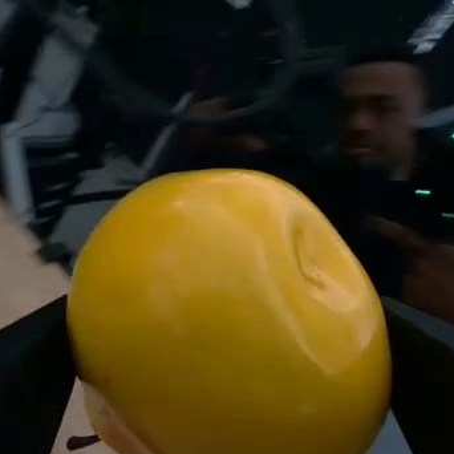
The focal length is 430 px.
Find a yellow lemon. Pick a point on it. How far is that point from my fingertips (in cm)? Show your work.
Where the fingertips would meet: at (232, 318), depth ~ 11.0 cm
Yellow lemon: at (230, 333), depth ~ 7.6 cm
Ahead = object depth - fingertip depth = 7.6 - 11.0 = -3.4 cm
Right of the fingertips ~ -0.3 cm
Down from the fingertips ~ -0.3 cm
Total distance = sqrt(ahead**2 + right**2 + down**2) = sqrt((-3.4)**2 + (-0.3)**2 + (-0.3)**2) = 3.4 cm
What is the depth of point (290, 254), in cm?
8.0
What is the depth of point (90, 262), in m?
0.086
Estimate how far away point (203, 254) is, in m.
0.078
